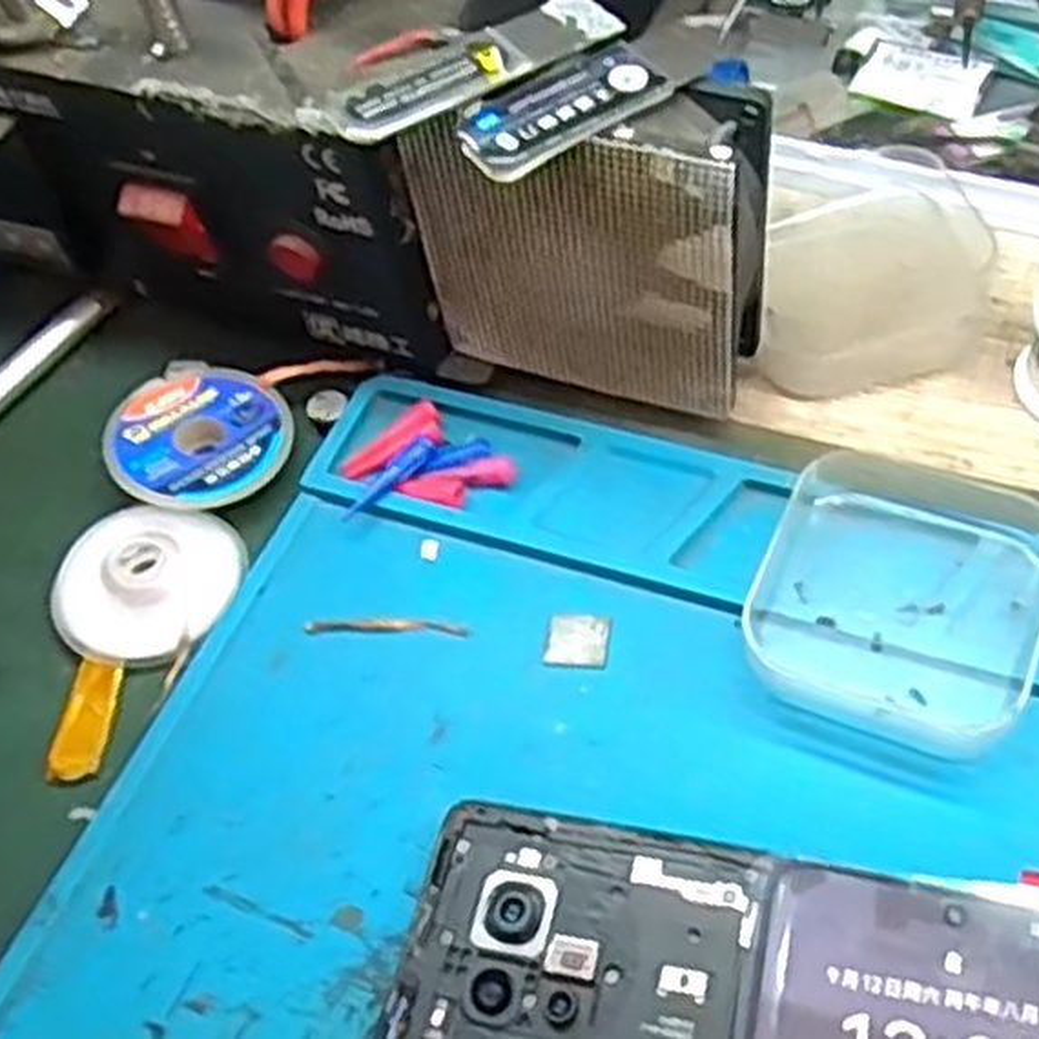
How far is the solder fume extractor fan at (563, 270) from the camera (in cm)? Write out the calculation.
Edge pixels: (399, 157), (769, 157)
Real size ≈ 9.0 cm
Size in the image = 769 − 399 = 370 px
Focal length ≈ 1170 px
Depth = focal length × real size / size in the image = 1170 × 9.0 / 370 = 28.5 cm
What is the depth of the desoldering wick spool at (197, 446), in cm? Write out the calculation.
Edge pixels: (101, 438), (294, 437)
Real size ≈ 5.1 cm
Size in the image = √((294 − 101)² + (438 − 437)²) = 193 px
Depth = focal length × real size / size in the image = 1170 × 5.1 / 193 = 30.9 cm
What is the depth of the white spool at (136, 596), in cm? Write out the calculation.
Edge pixels: (51, 585), (239, 585)
Real size ≈ 4.6 cm
Size in the image = 239 − 51 = 188 px
Depth = focal length × real size / size in the image = 1170 × 4.6 / 188 = 28.6 cm
